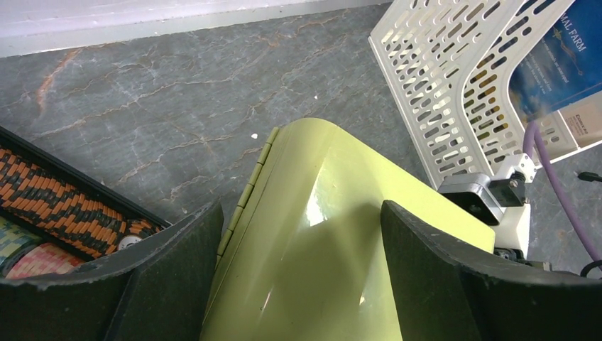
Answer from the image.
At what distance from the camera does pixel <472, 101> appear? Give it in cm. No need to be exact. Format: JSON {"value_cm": 42}
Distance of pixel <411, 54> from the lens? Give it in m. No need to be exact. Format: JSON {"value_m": 0.39}
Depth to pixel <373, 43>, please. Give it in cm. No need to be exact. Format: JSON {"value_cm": 44}
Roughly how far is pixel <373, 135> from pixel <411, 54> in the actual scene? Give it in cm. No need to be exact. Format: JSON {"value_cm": 11}
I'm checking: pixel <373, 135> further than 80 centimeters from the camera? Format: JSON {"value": false}
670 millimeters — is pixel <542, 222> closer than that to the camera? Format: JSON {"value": true}
